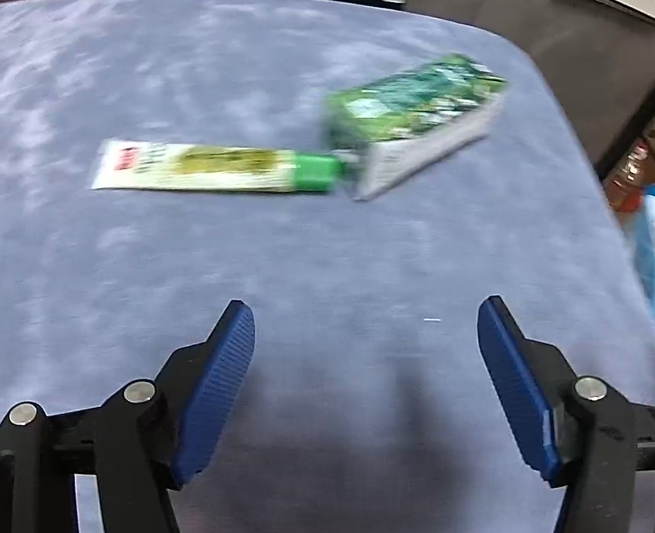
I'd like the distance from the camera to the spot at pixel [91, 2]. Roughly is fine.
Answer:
323 mm from the camera.
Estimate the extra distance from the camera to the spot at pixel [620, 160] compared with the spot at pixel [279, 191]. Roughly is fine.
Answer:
The gap is 701 mm.
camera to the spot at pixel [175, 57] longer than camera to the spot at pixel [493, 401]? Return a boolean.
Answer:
True
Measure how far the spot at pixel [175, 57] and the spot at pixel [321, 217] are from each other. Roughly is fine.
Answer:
181 mm or so.
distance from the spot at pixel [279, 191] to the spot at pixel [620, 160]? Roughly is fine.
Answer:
They're about 1087 mm apart.
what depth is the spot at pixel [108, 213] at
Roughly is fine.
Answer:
Its depth is about 218 mm.
